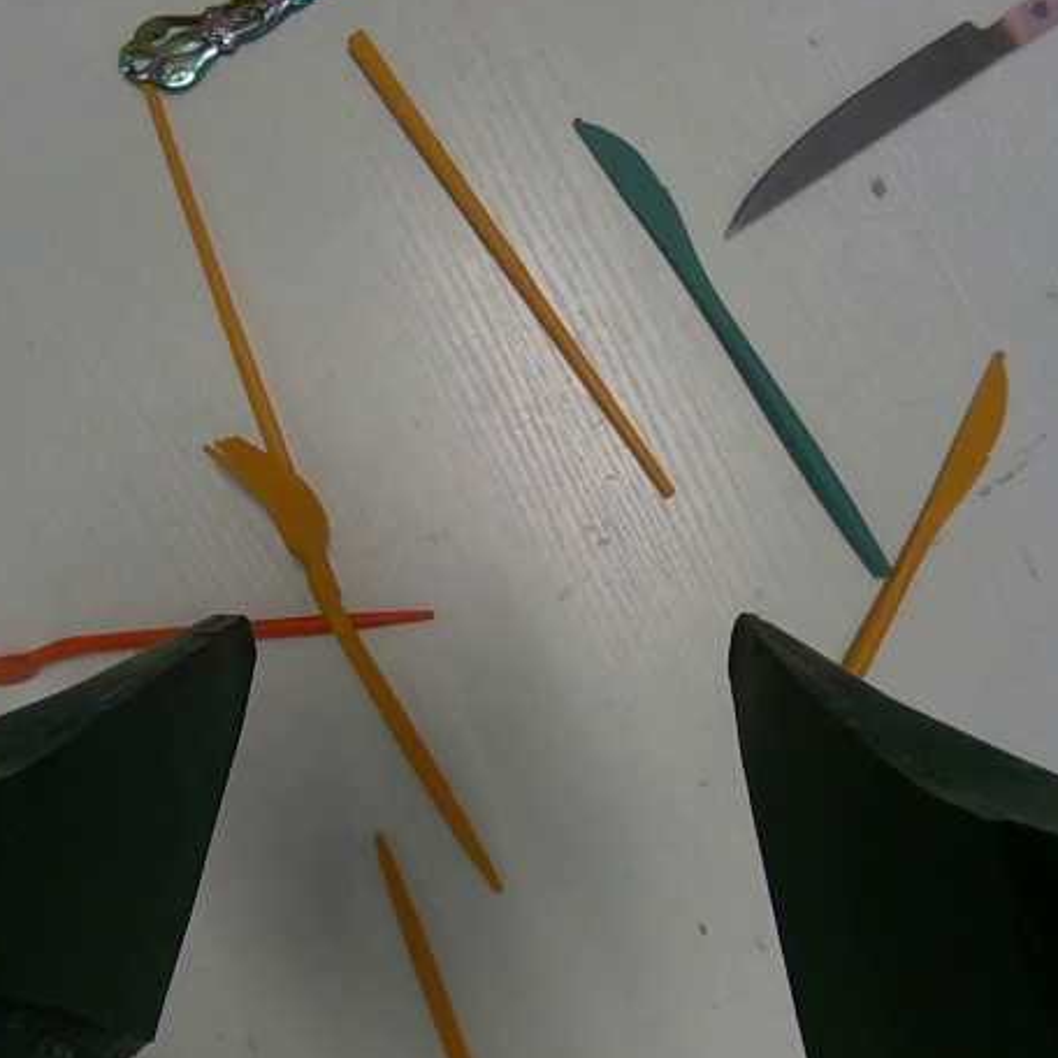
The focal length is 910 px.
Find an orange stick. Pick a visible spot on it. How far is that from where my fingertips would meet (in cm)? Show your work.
Where the fingertips would meet: pixel (488, 642), depth: about 14.9 cm
Orange stick: pixel (365, 49), depth: about 30.3 cm
Ahead = object depth - fingertip depth = 30.3 - 14.9 = 15.4 cm
Right of the fingertips: about -4.8 cm
Down from the fingertips: about -18.1 cm
Total distance = sqrt(ahead^2 + right^2 + down^2) = sqrt(15.4^2 + (-4.8)^2 + (-18.1)^2) = 24.2 cm
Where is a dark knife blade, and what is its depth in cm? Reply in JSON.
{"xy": [961, 52], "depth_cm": 31.5}
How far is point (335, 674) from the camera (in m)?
0.309
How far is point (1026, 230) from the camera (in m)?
0.318
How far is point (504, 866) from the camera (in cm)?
31.3
